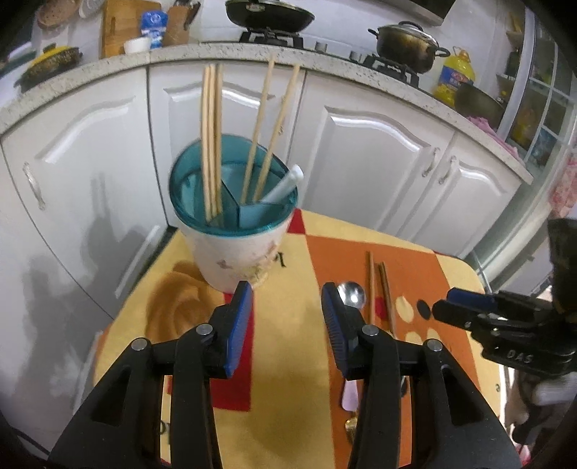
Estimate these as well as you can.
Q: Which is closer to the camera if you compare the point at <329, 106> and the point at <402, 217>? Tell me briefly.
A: It looks like the point at <329, 106> is nearer.
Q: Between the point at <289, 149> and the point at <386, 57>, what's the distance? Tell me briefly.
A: I get 51.1 centimetres.
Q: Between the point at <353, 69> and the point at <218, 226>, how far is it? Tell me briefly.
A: About 45.5 centimetres.
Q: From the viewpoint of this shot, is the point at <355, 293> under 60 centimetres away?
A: yes
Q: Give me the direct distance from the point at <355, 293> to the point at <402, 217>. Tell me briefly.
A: I get 56.0 centimetres.
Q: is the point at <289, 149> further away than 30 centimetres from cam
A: yes
